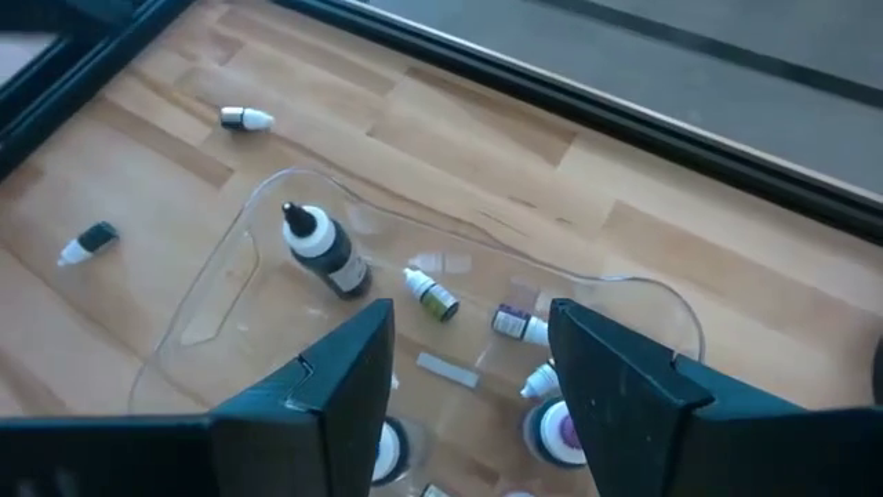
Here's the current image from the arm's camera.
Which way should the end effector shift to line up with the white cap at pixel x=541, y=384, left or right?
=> For the white cap at pixel x=541, y=384, it's right.
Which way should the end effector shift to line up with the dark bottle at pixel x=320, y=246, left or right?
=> For the dark bottle at pixel x=320, y=246, it's left.
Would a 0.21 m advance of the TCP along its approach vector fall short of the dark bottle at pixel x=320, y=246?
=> no
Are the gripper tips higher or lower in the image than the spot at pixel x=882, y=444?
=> The gripper tips are higher in the image.
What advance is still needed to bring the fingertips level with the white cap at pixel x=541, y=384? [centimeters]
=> 14.8 cm or so.
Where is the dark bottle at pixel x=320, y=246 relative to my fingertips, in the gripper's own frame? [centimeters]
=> It's 8.1 cm left, 3.7 cm down and 15.3 cm forward in the gripper's frame.
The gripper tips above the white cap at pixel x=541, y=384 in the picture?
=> Yes.
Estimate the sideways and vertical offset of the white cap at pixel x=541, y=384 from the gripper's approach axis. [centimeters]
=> The alignment correction needed for the white cap at pixel x=541, y=384 in the end effector's frame is 5.6 cm right and 13.2 cm down.
